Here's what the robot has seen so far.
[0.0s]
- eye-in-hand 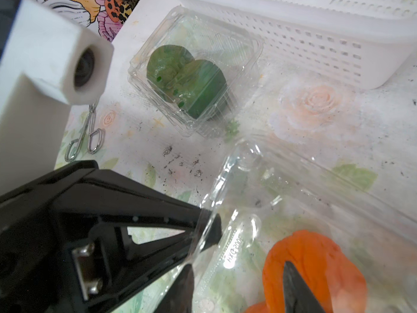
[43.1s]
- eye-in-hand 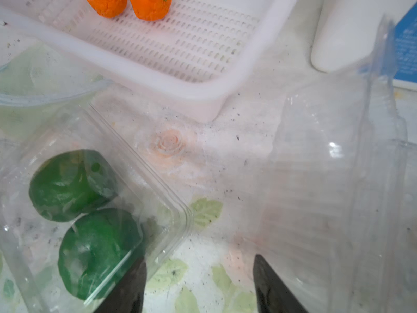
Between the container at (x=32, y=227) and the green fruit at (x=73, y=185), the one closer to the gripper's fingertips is the green fruit.
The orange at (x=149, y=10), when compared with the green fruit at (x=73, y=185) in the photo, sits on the right.
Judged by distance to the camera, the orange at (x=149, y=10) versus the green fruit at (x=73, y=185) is farther.
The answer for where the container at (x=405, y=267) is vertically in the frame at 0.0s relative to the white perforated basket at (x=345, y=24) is down.
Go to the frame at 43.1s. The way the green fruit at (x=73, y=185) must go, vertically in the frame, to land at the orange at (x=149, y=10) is up.
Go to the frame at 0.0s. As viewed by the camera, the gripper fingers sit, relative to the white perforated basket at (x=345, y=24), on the left.
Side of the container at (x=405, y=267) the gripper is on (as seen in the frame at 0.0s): left
